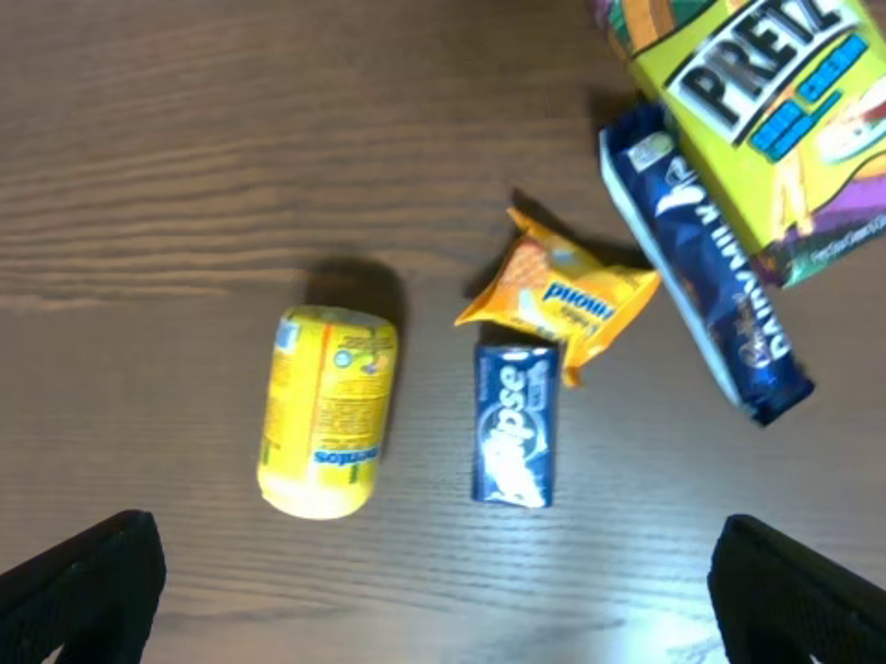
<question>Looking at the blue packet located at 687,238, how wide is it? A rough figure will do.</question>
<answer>3cm</answer>
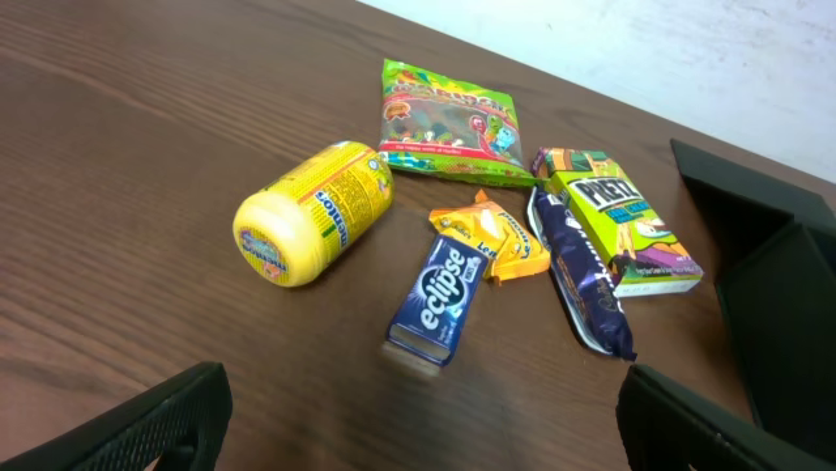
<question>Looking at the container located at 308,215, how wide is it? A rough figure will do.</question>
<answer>5cm</answer>
